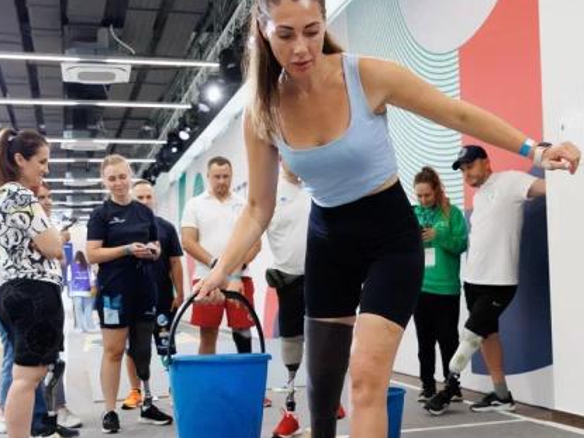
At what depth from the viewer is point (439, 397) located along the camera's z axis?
13.5ft

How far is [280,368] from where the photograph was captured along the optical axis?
6.59m

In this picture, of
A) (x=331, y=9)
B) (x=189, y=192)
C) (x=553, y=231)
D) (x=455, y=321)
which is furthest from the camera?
(x=189, y=192)

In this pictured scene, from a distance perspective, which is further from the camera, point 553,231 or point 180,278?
point 180,278

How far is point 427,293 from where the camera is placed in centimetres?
443

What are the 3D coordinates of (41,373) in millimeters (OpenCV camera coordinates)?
(-969, 605, 3128)

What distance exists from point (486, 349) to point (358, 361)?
104 inches

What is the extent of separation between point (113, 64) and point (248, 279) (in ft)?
20.1

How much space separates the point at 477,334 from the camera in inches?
160

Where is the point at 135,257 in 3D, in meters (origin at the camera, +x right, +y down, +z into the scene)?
(-0.79, 0.20, 4.12)

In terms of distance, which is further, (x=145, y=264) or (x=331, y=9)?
(x=331, y=9)

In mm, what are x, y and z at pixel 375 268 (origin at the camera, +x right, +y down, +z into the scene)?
(192, 114, 1802)

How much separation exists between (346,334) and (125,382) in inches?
178

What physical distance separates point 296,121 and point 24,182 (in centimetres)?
187

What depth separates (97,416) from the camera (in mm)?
4674

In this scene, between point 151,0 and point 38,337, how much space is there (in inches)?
276

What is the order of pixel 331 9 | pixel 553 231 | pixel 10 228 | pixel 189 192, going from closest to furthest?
pixel 10 228 < pixel 553 231 < pixel 331 9 < pixel 189 192

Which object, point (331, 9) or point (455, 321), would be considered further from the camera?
point (331, 9)

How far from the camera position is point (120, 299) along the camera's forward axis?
4.10 metres

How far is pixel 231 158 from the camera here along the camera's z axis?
41.0 ft

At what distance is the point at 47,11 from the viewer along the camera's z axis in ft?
31.8

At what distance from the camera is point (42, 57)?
375 inches

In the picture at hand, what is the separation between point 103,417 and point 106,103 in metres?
8.47
